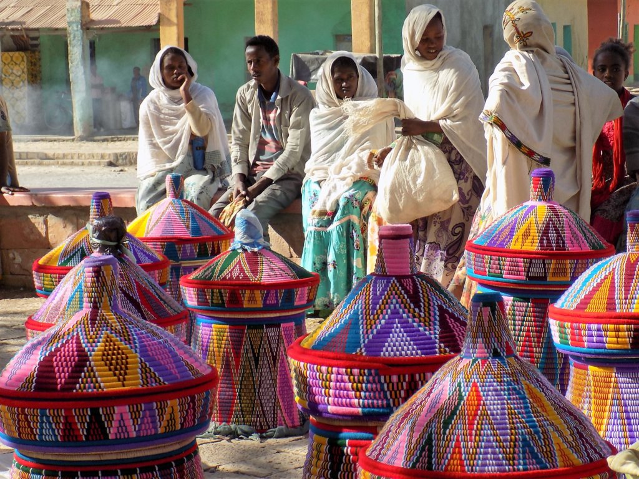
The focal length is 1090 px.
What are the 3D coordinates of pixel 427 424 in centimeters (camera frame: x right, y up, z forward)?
(21, -36, 211)

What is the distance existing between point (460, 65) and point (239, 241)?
232 cm

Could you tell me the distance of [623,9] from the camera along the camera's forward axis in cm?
2036

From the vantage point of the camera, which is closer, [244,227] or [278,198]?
[244,227]

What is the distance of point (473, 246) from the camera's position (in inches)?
155

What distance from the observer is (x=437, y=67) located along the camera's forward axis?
6.25 m

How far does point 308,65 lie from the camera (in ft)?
42.7

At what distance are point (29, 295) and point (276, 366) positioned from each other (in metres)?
4.67

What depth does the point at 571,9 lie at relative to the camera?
2477 cm

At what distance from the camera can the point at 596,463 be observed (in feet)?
6.92

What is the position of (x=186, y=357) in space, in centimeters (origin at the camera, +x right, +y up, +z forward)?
(-32, -28, 260)

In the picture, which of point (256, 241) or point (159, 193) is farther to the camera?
point (159, 193)

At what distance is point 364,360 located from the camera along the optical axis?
266 cm

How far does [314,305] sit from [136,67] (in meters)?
18.3

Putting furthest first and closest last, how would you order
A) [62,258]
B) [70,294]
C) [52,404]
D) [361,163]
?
[361,163] → [62,258] → [70,294] → [52,404]

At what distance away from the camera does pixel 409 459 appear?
2094 mm

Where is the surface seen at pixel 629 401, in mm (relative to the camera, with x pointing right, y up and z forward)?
(839, -440, 2939)

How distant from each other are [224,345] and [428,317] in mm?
1811

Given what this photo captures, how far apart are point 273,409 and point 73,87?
19.3 m

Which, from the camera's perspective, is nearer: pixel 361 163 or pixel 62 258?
pixel 62 258

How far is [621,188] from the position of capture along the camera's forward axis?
227 inches

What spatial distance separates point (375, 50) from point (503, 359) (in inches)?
491

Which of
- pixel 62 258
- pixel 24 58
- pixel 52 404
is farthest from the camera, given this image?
pixel 24 58
